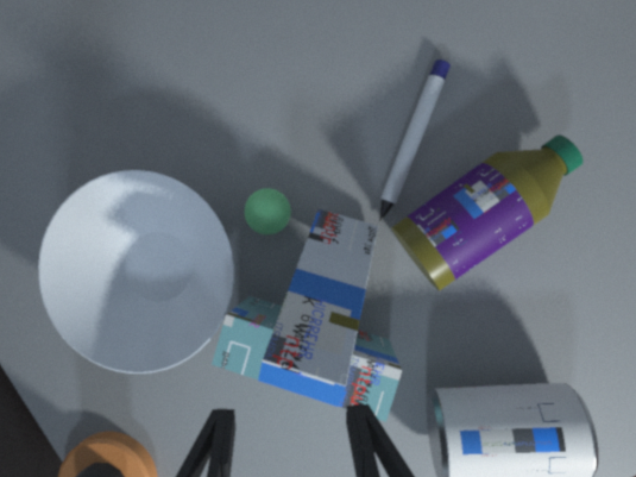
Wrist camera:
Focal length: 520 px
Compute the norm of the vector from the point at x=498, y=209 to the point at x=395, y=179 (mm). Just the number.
91

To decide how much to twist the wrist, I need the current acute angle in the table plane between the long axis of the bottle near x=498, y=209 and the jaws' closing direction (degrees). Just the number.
34

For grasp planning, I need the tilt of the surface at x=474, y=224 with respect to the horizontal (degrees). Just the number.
1

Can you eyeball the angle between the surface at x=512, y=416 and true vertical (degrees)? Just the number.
49

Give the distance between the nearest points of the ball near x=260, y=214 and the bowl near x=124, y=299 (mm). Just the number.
28

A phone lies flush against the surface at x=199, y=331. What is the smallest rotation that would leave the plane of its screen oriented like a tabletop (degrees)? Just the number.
52

